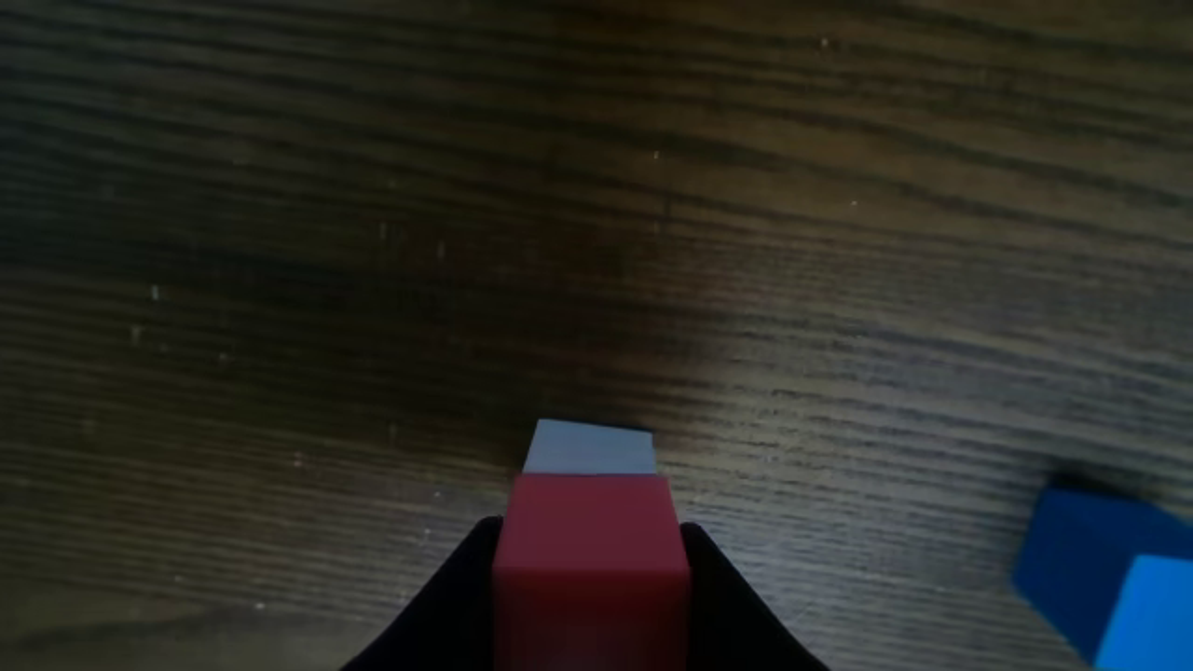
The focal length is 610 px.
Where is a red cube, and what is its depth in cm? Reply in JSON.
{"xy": [582, 547], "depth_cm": 8.1}
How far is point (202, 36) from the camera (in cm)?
12.2
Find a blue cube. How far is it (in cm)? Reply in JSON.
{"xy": [1110, 582], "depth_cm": 11.7}
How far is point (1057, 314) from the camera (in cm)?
12.8
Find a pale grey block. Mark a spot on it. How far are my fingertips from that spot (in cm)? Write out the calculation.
Where the fingertips would meet: pixel (584, 560), depth ≈ 9.6 cm
Pale grey block: pixel (593, 448), depth ≈ 12.2 cm
Forward = object depth − fingertip depth = 12.2 − 9.6 = 2.6 cm
Right of the fingertips ≈ 0.2 cm
Down from the fingertips ≈ -1.3 cm
Total distance = √(forward² + right² + down²) = √(2.6² + 0.2² + (-1.3)²) = 2.9 cm
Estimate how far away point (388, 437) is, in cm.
14.0
